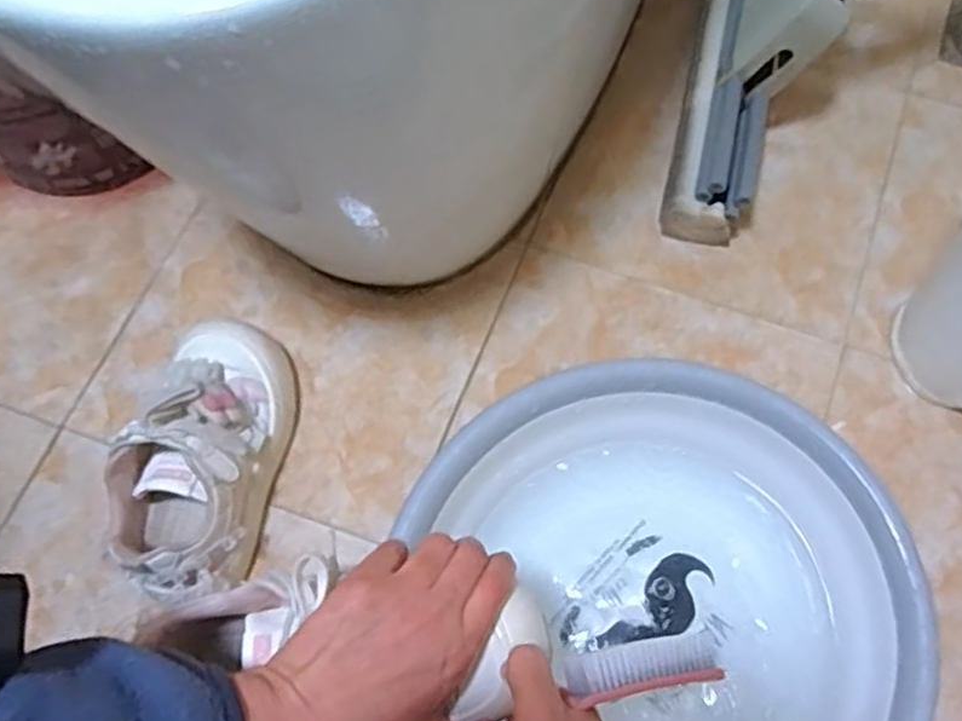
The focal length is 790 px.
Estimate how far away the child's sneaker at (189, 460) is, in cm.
58.8
